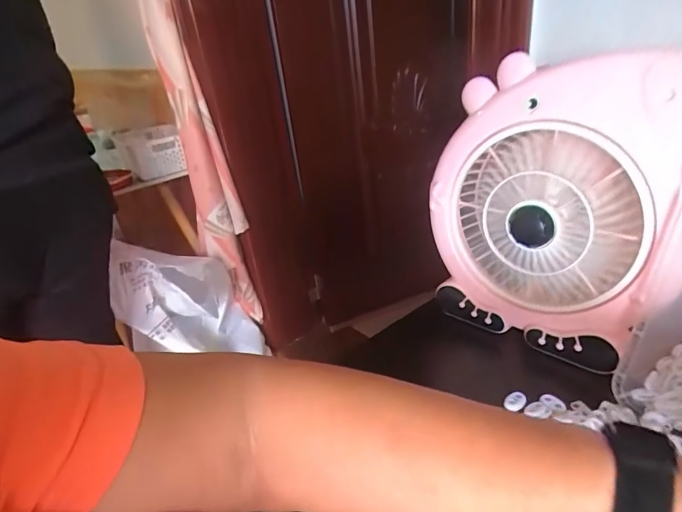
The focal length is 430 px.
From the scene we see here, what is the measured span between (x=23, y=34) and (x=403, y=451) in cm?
91.4

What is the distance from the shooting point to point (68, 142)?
0.774m

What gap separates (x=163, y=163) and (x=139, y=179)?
91 millimetres

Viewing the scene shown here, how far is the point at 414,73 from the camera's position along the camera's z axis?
1435 mm

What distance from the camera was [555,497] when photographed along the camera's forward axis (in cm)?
18.9

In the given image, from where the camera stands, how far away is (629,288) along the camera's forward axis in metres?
0.373

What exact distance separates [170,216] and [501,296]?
1.295 metres

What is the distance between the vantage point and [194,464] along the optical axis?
0.207m

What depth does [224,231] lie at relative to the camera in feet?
4.435

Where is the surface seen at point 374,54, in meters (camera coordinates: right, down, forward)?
(0.100, -0.609, 1.311)

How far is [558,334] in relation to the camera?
16.77 inches

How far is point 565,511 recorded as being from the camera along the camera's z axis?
0.187m

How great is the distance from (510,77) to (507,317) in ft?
0.813

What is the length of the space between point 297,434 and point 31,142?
786 mm

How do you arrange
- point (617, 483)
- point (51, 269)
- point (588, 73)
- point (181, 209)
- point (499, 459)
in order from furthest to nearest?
point (181, 209), point (51, 269), point (588, 73), point (499, 459), point (617, 483)

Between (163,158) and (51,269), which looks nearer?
(51,269)

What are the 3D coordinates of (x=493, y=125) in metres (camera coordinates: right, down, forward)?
(0.147, -0.126, 0.416)

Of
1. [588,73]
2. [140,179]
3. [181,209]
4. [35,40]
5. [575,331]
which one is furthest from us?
[181,209]

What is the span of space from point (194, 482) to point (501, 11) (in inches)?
22.80

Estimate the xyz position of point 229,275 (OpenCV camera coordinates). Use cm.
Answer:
(-37.4, 6.6, 144.8)

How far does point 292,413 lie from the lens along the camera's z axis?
219 mm

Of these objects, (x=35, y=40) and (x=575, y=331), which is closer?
(x=575, y=331)

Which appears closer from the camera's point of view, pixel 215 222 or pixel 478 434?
pixel 478 434
